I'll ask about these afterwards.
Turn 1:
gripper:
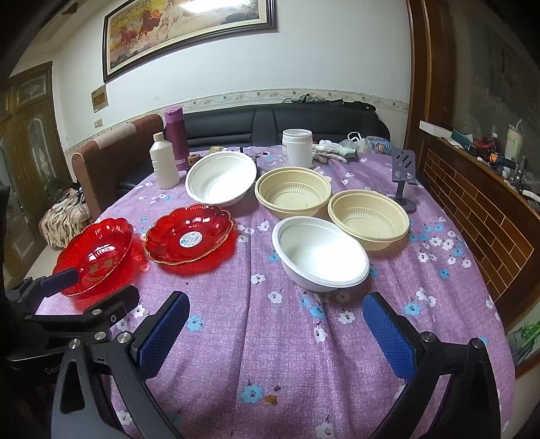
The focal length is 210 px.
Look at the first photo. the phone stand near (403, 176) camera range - 0.383 meters.
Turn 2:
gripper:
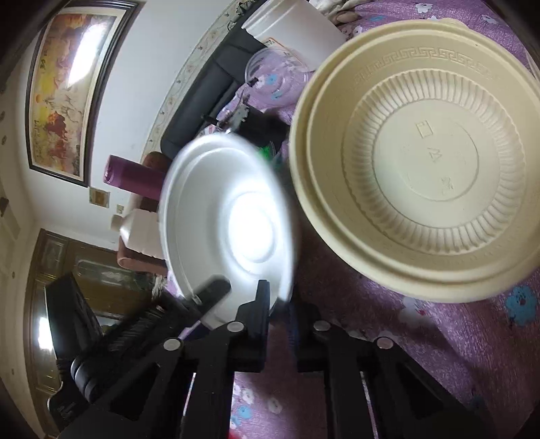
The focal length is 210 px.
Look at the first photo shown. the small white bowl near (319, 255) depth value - 0.298 meters.
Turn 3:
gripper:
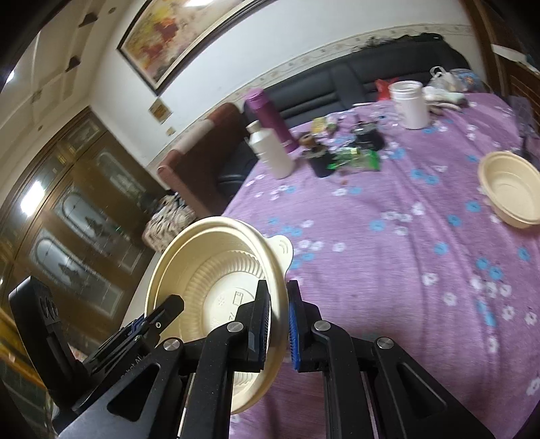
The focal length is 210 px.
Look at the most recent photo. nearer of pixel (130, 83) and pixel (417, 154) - Pixel (417, 154).
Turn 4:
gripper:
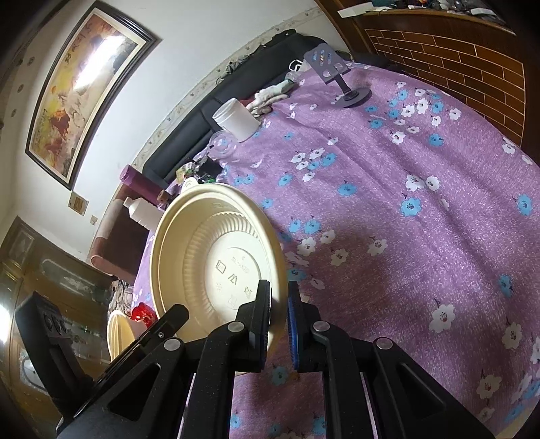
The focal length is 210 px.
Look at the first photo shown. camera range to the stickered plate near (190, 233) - 0.367 meters.
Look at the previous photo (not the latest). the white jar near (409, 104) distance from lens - 0.329 meters.
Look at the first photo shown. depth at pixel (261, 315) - 0.242 meters.
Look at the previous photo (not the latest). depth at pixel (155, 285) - 0.160 meters.
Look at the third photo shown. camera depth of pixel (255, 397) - 0.088 meters.
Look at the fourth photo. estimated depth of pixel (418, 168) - 0.188 meters.
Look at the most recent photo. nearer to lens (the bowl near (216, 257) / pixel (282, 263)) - Pixel (282, 263).
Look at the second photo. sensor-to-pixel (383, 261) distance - 0.070 meters.
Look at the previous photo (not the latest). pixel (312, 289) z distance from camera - 0.293 meters.
